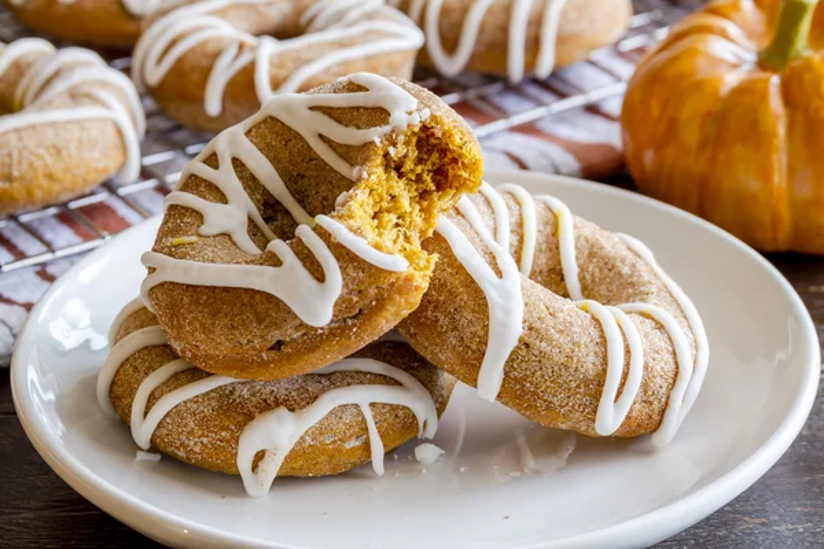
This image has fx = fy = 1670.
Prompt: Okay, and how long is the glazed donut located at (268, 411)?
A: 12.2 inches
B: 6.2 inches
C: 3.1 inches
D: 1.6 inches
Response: C

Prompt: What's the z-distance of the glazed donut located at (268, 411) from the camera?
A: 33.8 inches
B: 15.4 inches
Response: B

